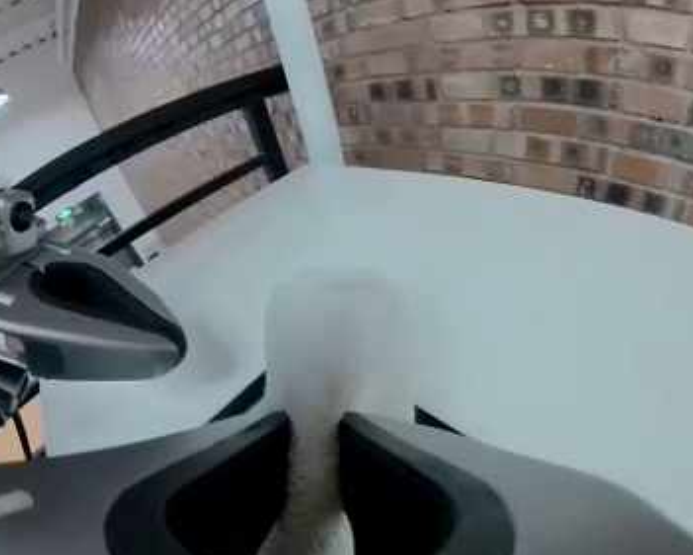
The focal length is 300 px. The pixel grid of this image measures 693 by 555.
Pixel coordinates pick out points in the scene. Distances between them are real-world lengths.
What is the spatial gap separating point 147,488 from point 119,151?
69.4 cm

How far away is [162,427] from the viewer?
20.2 cm

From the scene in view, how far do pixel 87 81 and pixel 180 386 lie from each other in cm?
426.6

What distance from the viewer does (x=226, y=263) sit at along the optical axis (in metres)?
0.371

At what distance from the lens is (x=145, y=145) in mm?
533

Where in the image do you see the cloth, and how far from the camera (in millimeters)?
[324,348], 118 millimeters

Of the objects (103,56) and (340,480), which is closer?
(340,480)

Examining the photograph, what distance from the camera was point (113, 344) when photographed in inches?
4.61

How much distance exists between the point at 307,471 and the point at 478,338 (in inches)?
6.46

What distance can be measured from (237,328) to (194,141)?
1654 mm

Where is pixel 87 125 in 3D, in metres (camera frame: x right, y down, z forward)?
(-3.272, -1.932, 2.732)

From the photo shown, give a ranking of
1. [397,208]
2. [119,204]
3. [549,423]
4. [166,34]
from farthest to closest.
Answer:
1. [119,204]
2. [166,34]
3. [397,208]
4. [549,423]

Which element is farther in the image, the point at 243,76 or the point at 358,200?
the point at 243,76

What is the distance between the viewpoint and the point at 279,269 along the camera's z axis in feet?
1.097

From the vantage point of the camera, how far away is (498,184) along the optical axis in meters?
0.377

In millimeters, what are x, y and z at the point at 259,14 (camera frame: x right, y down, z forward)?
(-254, -801, 698)

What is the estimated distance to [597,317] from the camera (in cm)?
19.8

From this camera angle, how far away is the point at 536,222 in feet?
0.981
